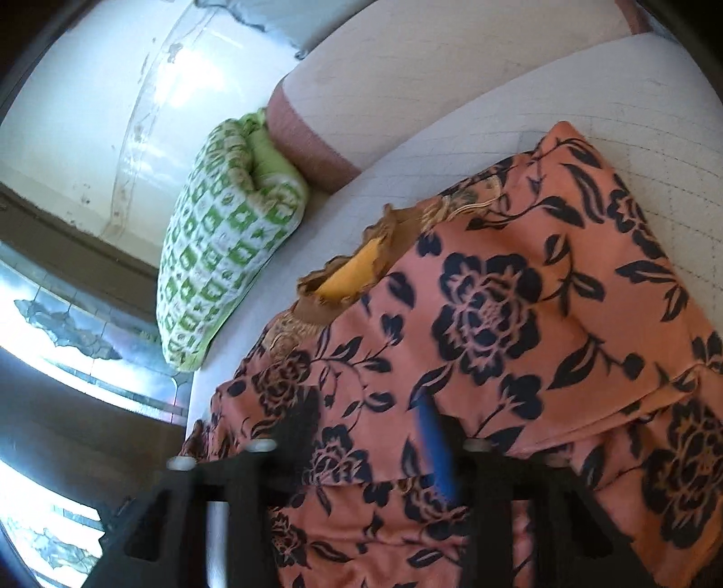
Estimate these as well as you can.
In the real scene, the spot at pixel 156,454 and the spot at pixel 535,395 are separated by 110.9 centimetres, point to point.
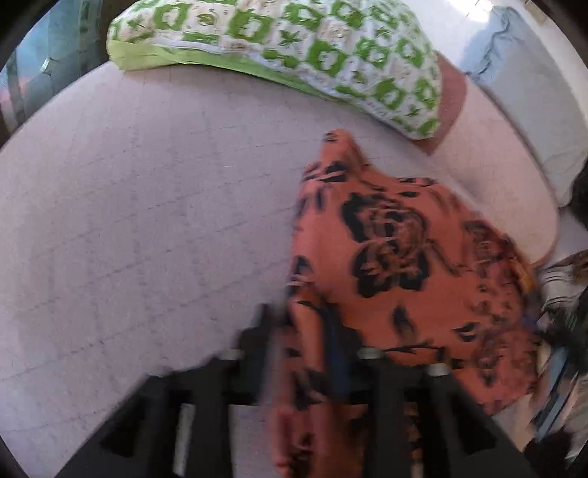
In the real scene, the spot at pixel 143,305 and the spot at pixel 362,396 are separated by 11.0 centimetres, point to point.
